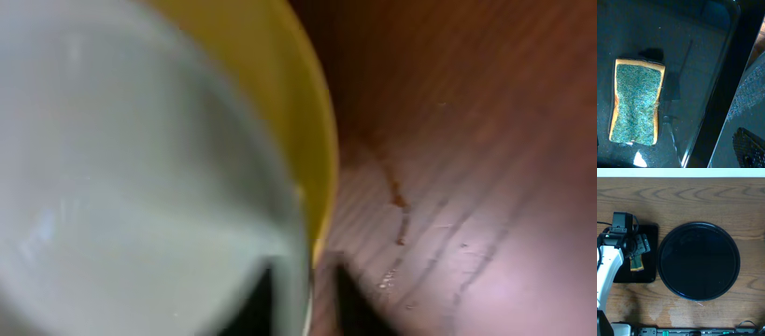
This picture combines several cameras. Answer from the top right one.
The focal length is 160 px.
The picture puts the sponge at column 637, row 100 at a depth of 17.4 cm.
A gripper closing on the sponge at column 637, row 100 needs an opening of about 4.9 cm.
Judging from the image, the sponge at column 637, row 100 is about 9.3 cm long.
